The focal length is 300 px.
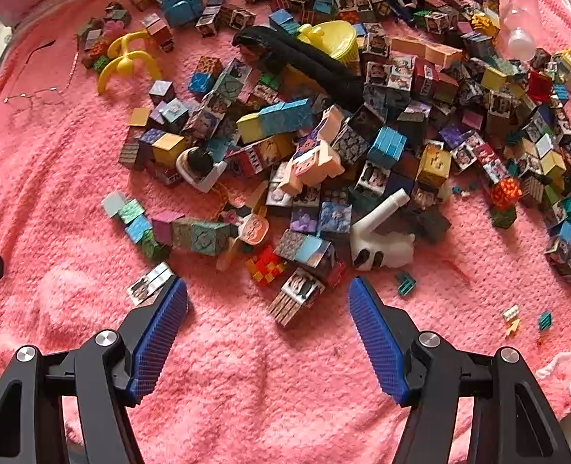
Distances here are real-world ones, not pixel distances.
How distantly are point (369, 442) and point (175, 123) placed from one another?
0.32m

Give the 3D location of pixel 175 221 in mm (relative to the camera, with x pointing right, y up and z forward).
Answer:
(-83, 7, 217)

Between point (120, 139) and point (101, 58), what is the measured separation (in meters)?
0.14

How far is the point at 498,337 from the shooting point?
206 millimetres

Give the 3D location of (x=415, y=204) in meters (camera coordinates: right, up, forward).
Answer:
(0.097, 0.019, 0.208)

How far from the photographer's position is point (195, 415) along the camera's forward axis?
0.646ft

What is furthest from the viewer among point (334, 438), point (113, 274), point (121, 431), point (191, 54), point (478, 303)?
point (191, 54)

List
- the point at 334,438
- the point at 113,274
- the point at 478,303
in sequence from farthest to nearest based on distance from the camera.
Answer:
the point at 113,274
the point at 478,303
the point at 334,438

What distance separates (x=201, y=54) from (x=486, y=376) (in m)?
0.36

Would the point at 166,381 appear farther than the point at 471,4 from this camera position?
No

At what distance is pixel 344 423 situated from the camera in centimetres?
19.5

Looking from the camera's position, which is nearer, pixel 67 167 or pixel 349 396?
pixel 349 396

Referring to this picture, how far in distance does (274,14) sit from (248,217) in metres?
0.23

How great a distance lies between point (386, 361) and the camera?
0.08 m

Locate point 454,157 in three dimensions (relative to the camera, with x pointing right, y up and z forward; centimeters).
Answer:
(15.2, 6.3, 23.1)

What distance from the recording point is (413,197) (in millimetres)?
207

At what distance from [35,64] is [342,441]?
644mm

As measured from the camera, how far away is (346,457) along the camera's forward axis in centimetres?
18.3

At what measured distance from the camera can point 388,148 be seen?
19.3 centimetres

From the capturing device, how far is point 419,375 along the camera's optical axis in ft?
0.22

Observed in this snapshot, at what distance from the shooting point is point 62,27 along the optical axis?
31.5cm

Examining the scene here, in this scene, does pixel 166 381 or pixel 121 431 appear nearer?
pixel 121 431

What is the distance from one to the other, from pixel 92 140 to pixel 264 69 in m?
0.21
